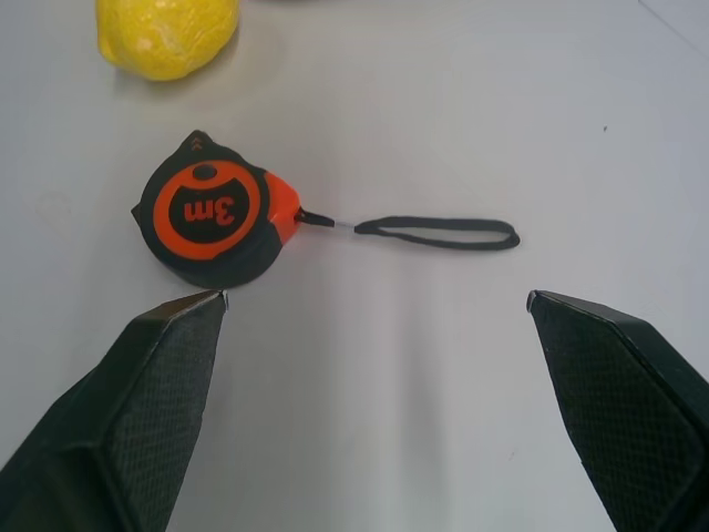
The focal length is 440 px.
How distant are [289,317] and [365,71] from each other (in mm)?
143

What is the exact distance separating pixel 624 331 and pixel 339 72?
211mm

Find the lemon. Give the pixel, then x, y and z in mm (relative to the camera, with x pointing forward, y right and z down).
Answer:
[166, 37], at (199, -84, -105)

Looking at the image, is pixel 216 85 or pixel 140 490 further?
pixel 216 85

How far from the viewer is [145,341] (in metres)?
0.069

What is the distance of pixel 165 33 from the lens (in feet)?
0.652

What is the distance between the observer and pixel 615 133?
0.226m

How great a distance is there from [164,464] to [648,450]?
0.240 feet

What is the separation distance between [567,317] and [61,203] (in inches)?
8.92

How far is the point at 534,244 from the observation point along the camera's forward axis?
0.200 m

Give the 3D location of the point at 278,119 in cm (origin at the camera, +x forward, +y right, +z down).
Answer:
(22.9, -3.7, -7.7)

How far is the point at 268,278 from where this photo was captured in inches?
7.73

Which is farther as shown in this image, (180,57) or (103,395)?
(180,57)

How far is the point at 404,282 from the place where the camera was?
194mm

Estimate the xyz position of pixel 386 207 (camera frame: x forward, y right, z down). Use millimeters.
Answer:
(208, 18, -27)

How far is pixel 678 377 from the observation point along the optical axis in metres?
0.062

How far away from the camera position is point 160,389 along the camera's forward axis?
68 mm

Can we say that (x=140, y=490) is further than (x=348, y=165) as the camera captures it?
No
